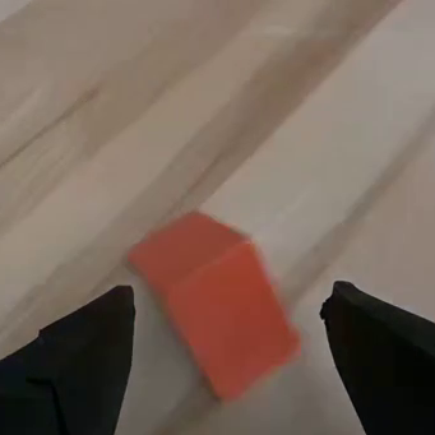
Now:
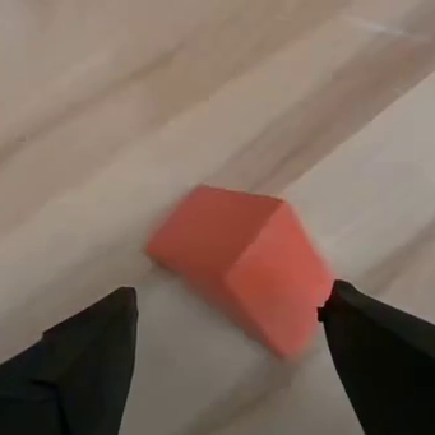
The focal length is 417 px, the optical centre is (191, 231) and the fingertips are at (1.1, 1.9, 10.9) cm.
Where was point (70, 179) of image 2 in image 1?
[13, 217]
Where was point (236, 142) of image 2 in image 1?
[165, 156]
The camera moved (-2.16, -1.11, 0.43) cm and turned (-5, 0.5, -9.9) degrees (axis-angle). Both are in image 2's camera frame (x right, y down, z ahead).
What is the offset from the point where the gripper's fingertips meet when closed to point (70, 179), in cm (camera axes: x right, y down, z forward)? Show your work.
Match in image 1: (13, 217)
Lens distortion: small
Without the rotation = (13, 217) rotated by (5, -0.5, 9.9) degrees = (15, 149)
Parallax in x = 15 − 70 = -55 px
Pixels from centre = 15 − 191 = -176 px
Depth = (focal length × move right − pixels from centre × move ahead) ÷ parallax = (417 × (-2.16) − (-176) × 0.43) ÷ (-55) = (-900.72 − (-75.68)) ÷ (-55) = -825.04 ÷ (-55) = 15.0 cm
Right of the camera = (x − centre x) × depth ÷ focal length = (70 − 191) × 15.0 ÷ 417 = -4.4 cm
Down from the camera = (y − centre y) × depth ÷ focal length = (179 − 231) × 15.0 ÷ 417 = -1.9 cm
Offset = (right, down, depth) − fingertips = (-4.4, -1.9, 15.0) − (1.1, 1.9, 10.9) = (-5.5, -3.8, 4.1) cm
Would the fingertips close on that exact spot? no
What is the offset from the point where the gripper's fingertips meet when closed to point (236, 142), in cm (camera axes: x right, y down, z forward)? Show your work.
Match in image 1: (165, 156)
Lens distortion: small
Without the rotation = (165, 156) rotated by (5, -0.5, 9.9) degrees = (178, 114)
Parallax in x = 178 − 236 = -58 px
Pixels from centre = 178 − 191 = -13 px
Depth = (focal length × move right − pixels from centre × move ahead) ÷ parallax = (417 × (-2.16) − (-13) × 0.43) ÷ (-58) = (-900.72 − (-5.59)) ÷ (-58) = -895.13 ÷ (-58) = 15.4 cm
Right of the camera = (x − centre x) × depth ÷ focal length = (236 − 191) × 15.4 ÷ 417 = 1.7 cm
Down from the camera = (y − centre y) × depth ÷ focal length = (142 − 231) × 15.4 ÷ 417 = -3.3 cm
Offset = (right, down, depth) − fingertips = (1.7, -3.3, 15.4) − (1.1, 1.9, 10.9) = (0.6, -5.2, 4.5) cm
Would the fingertips close on that exact spot? no
